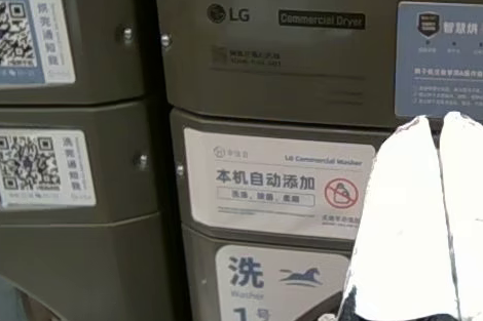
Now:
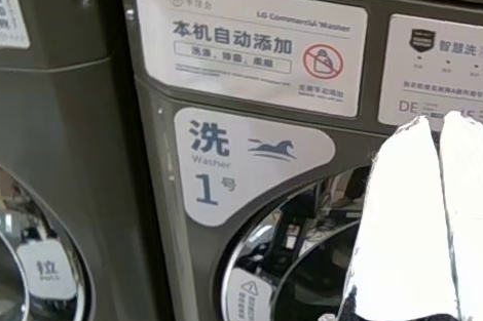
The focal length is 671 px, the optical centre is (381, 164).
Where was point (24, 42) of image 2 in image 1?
[91, 201]
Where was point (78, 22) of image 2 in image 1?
[136, 181]
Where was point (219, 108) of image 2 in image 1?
[254, 243]
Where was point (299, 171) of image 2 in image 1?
[325, 296]
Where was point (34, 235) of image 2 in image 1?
out of view
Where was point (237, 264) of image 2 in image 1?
out of view
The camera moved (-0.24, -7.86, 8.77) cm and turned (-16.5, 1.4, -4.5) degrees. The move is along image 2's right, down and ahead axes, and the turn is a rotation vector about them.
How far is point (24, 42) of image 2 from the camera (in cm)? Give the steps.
In image 1: (91, 201)
Lens distortion: small
With the camera's turn undone = (91, 201) rotated by (16.5, -1.4, 4.5) degrees = (67, -21)
Parallax in y = -21 - 42 = -63 px
Pixels from centre = -21 - 164 = -185 px
Depth = (focal length * move down - pixels from centre * move ahead) / parallax = (671 * (-7.86) - (-185) * 8.77) / (-63) = (-5274.06 - (-1622.45)) / (-63) = -3651.61 / (-63) = 58.0 cm
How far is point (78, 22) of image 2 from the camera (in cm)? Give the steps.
In image 1: (136, 181)
Lens distortion: small
With the camera's turn undone = (136, 181) rotated by (16.5, -1.4, 4.5) degrees = (114, -38)
Parallax in y = -38 - 22 = -60 px
Pixels from centre = -38 - 164 = -202 px
Depth = (focal length * move down - pixels from centre * move ahead) / parallax = (671 * (-7.86) - (-202) * 8.77) / (-60) = (-5274.06 - (-1771.54)) / (-60) = -3502.52 / (-60) = 58.4 cm
